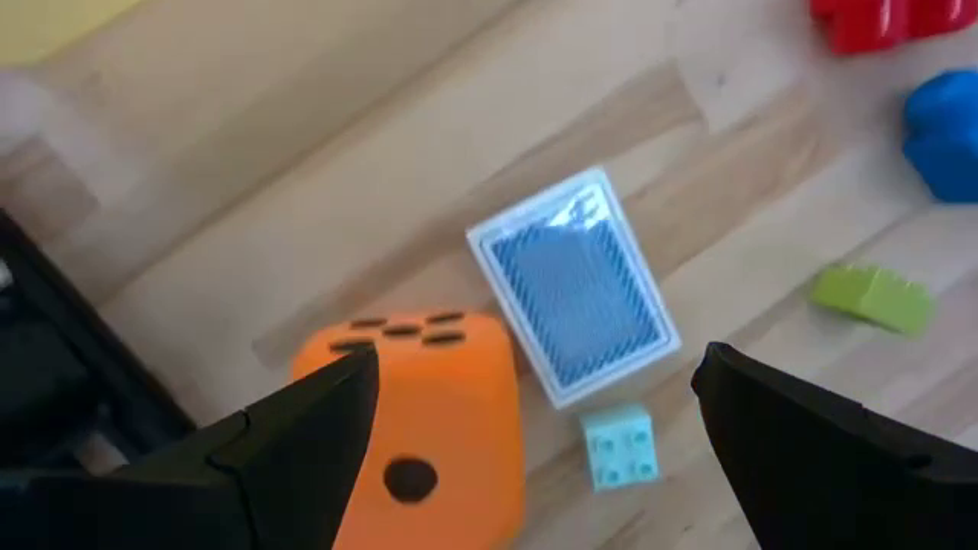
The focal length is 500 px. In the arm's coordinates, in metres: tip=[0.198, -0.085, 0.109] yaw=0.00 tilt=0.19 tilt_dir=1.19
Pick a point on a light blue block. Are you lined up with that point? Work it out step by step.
Light blue block: pixel (619, 436)
Where the gripper would land: (499, 280)
Gap right in the image ≈ 0.056 m
Gap up in the image ≈ -0.075 m
Image right, in the arm's axes = (cos(yaw), sin(yaw)) = (cos(0.00), sin(0.00)) = (1.000, 0.000)
Image up, in the arm's axes = (-sin(yaw), cos(yaw)) = (0.000, 1.000)
Move = gap right * image right + gap up * image up = 0.056 * (1.000, 0.000) + (-0.075) * (0.000, 1.000) = (0.056, -0.075) m
Target = tip + move = (0.198, -0.085) + (0.056, -0.075) = (0.254, -0.160) m
Length of the move = sqrt(0.056^2 + (-0.075)^2) = 0.094 m
Lined up (within 0.02 m)? 0.094 >= 0.02, so no
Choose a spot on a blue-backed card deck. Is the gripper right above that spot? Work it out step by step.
Blue-backed card deck: pixel (558, 254)
Where the gripper would land: (499, 280)
Gap right in the image ≈ 0.026 m
Gap up in the image ≈ 0.011 m
Image right, in the arm's axes = (cos(yaw), sin(yaw)) = (cos(0.00), sin(0.00)) = (1.000, 0.000)
Image up, in the arm's axes = (-sin(yaw), cos(yaw)) = (0.000, 1.000)
Move = gap right * image right + gap up * image up = 0.026 * (1.000, 0.000) + 0.011 * (0.000, 1.000) = (0.026, 0.011) m
Target = tip + move = (0.198, -0.085) + (0.026, 0.011) = (0.224, -0.074) m
Length of the move = sqrt(0.026^2 + 0.011^2) = 0.028 m
Lined up (within 0.02 m)? 0.028 >= 0.02, so no
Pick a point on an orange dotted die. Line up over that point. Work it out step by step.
Orange dotted die: pixel (436, 498)
Where the gripper would land: (499, 280)
Gap right in the image ≈ -0.027 m
Gap up in the image ≈ -0.062 m
Image right, in the arm's axes = (cos(yaw), sin(yaw)) = (cos(0.00), sin(0.00)) = (1.000, 0.000)
Image up, in the arm's axes = (-sin(yaw), cos(yaw)) = (0.000, 1.000)
Move = gap right * image right + gap up * image up = -0.027 * (1.000, 0.000) + (-0.062) * (0.000, 1.000) = (-0.027, -0.062) m
Target = tip + move = (0.198, -0.085) + (-0.027, -0.062) = (0.171, -0.147) m
Length of the move = sqrt((-0.027)^2 + (-0.062)^2) = 0.068 m
Already lined up (within 0.02 m)? 0.068 >= 0.02, so no
